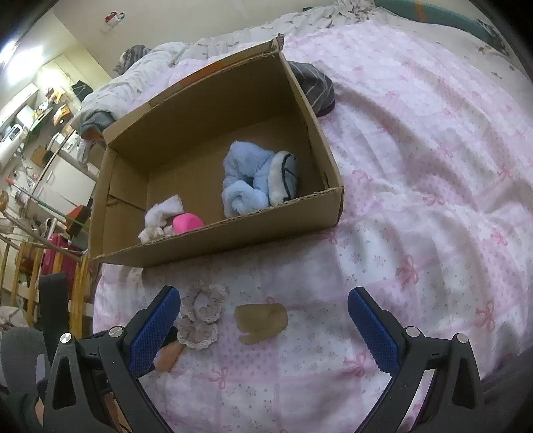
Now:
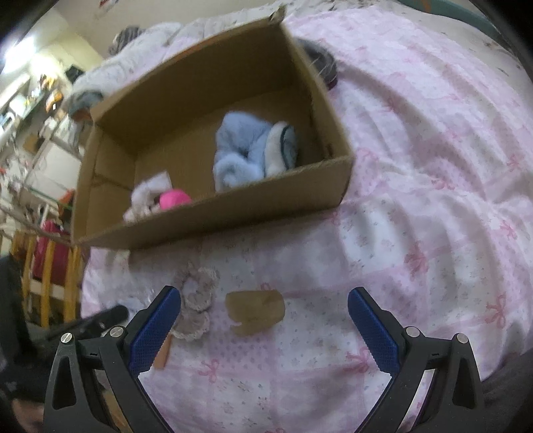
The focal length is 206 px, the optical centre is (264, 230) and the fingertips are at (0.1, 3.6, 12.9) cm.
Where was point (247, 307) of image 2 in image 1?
[254, 319]
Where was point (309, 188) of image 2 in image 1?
[307, 213]
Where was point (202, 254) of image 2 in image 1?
[212, 272]
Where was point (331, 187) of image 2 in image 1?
[327, 211]
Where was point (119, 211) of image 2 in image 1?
[134, 232]
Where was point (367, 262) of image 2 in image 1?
[360, 276]
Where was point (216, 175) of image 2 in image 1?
[225, 200]
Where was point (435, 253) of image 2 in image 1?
[424, 266]
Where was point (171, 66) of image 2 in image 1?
[178, 92]
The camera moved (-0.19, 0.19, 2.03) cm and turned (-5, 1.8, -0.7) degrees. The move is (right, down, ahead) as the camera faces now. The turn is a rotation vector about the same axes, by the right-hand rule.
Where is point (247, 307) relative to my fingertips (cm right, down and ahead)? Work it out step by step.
Match in image 1: (254, 319)
Lens distortion: small
Without the rotation = (254, 319) rotated by (5, -1.8, 0.7) degrees = (247, 298)
Parallax in y = 298 - 307 = -9 px, too small to triangulate
Depth by eye ~ 16.0 cm
Right of the camera ~ -1.4 cm
Down from the camera ~ 6.3 cm
From the fingertips = (right, down, depth) - fingertips = (-1.4, 6.3, 16.0) - (0.1, 3.6, 12.9) = (-1.5, 2.7, 3.1) cm
Would closing now pinch that exact spot? no
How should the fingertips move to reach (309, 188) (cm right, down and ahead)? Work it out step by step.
Match in image 1: (307, 213)
Lens distortion: small
Without the rotation = (307, 213) rotated by (5, -1.8, 0.7) degrees = (301, 195)
Parallax in x = 301 - 309 = -8 px, too small to triangulate
Depth by eye ~ 12.0 cm
Right of the camera ~ 2.7 cm
Down from the camera ~ -2.6 cm
From the fingertips = (right, down, depth) - fingertips = (2.7, -2.6, 12.0) - (0.1, 3.6, 12.9) = (2.6, -6.2, -0.9) cm
Would closing now pinch that exact spot? no
